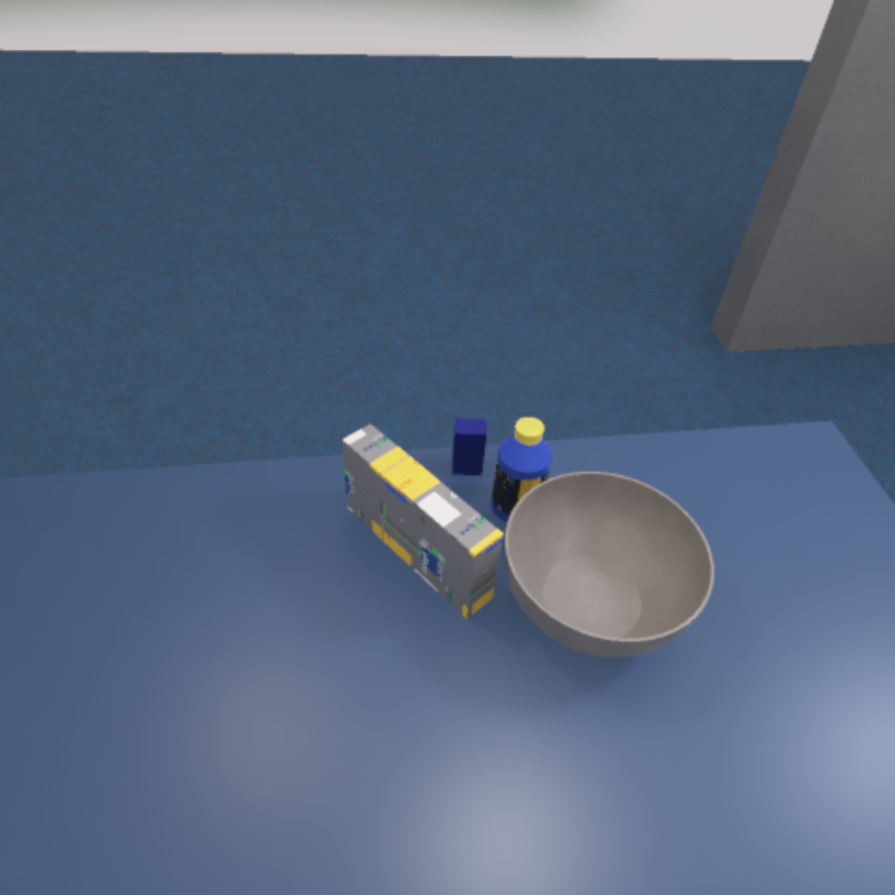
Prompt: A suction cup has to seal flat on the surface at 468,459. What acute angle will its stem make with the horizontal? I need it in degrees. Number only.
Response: 0

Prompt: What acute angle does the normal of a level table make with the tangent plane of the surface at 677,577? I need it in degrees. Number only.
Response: 33

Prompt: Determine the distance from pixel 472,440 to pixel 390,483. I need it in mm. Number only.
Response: 155

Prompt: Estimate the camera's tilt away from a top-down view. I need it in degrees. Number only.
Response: 45

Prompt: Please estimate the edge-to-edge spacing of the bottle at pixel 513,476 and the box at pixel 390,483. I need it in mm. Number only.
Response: 85

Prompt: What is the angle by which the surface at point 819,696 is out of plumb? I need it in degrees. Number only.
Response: 90

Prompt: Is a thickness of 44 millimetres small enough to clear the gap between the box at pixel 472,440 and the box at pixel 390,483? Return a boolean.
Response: True

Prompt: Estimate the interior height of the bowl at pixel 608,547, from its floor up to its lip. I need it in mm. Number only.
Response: 87

